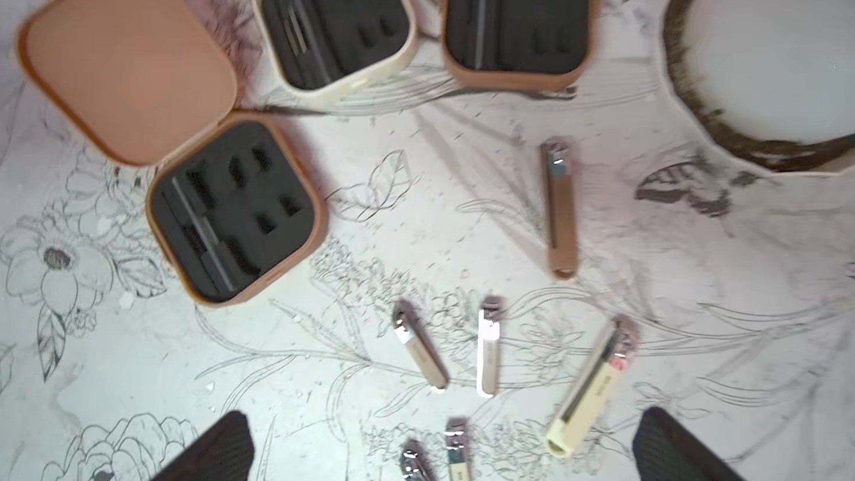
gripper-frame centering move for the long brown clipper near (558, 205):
3.0 in right, 1.2 in down.
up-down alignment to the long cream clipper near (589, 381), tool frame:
4.3 in down.
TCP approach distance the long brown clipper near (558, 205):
7.0 in.
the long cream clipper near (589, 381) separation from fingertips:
7.0 in.
